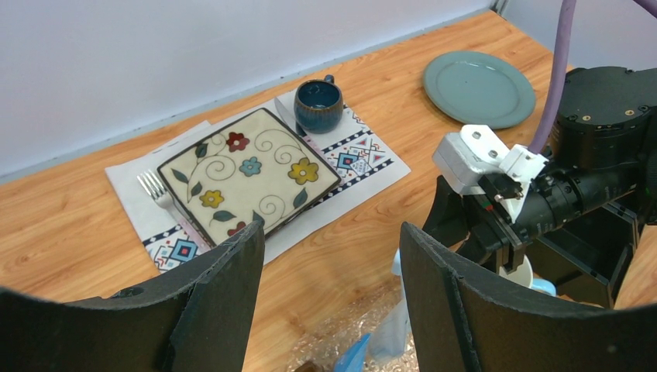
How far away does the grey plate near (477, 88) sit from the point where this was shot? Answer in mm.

~675 mm

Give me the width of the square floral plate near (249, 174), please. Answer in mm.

~213 mm

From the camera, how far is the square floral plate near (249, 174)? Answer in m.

~0.535 m

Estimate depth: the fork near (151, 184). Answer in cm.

~52.1 cm

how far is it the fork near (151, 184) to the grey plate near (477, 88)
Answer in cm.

~62.7 cm

